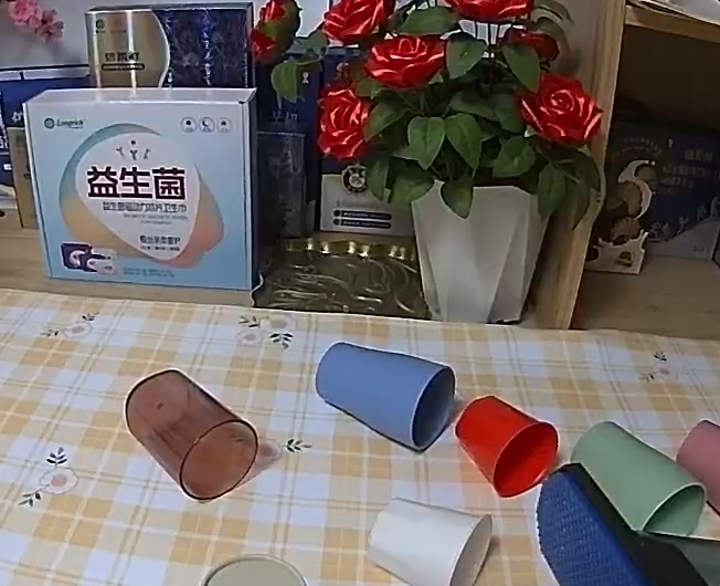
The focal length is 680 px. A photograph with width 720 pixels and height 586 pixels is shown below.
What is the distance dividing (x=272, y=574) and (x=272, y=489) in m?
0.19

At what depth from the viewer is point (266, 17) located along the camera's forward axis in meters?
0.66

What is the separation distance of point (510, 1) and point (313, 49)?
23.9 centimetres

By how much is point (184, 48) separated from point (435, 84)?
365mm

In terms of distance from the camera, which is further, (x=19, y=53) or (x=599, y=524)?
(x=19, y=53)

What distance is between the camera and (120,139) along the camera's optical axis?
727mm

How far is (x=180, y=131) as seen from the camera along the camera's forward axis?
723 mm

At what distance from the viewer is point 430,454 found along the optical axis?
556mm

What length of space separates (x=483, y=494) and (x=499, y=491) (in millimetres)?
14

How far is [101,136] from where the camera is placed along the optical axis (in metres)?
0.72

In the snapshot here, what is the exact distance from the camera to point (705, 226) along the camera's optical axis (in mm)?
968

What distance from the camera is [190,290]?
2.669 ft

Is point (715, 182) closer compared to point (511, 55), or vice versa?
point (511, 55)

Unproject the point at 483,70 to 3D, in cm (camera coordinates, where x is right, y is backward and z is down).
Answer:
(11.8, -60.0, -20.3)

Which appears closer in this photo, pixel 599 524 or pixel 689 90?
pixel 599 524

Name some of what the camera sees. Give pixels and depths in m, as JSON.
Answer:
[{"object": "white cup", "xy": [429, 546], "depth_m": 0.404}, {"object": "printed box", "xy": [145, 196], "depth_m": 0.760}]

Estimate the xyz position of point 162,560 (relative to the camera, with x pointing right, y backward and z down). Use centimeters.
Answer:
(-13.1, -43.1, 18.6)

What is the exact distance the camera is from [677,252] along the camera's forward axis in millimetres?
988
